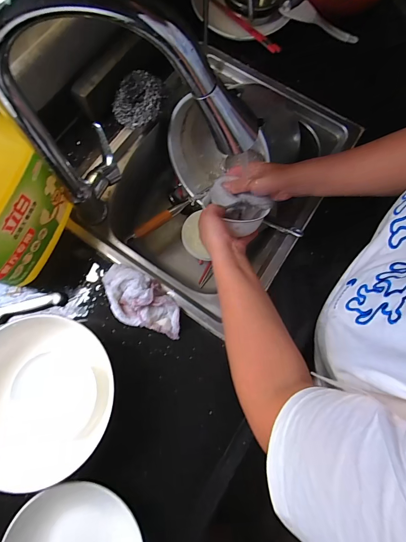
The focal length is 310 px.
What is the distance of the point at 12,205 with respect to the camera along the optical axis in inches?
14.91

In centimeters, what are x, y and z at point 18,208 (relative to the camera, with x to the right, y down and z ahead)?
(-24.1, -8.2, 39.1)

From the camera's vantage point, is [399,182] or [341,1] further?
[341,1]

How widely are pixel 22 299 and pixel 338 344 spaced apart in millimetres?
478

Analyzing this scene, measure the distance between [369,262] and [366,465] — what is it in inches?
7.30

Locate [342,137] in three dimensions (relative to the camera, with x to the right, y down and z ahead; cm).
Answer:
(27.3, -26.5, 60.2)

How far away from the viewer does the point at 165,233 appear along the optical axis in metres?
0.743

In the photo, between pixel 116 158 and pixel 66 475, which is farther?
pixel 116 158

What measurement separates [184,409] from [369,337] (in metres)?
0.330

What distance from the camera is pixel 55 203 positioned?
1.537ft

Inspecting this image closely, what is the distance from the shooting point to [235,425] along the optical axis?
1.642ft

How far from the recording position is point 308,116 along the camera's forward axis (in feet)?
2.022

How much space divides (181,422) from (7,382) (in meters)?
0.254

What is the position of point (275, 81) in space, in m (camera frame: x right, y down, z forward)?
(0.150, -0.395, 0.618)

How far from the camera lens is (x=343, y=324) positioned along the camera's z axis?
288mm

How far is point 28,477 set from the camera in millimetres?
392

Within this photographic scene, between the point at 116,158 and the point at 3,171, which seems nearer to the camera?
the point at 3,171

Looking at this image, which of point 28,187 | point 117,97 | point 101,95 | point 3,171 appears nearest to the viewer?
point 3,171

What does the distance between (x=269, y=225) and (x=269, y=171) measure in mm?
133

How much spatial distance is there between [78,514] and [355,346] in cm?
42.6

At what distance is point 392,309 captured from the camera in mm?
246

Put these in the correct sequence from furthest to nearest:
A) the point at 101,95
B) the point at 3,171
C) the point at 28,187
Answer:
the point at 101,95 → the point at 28,187 → the point at 3,171

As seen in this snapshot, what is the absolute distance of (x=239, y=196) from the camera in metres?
0.521
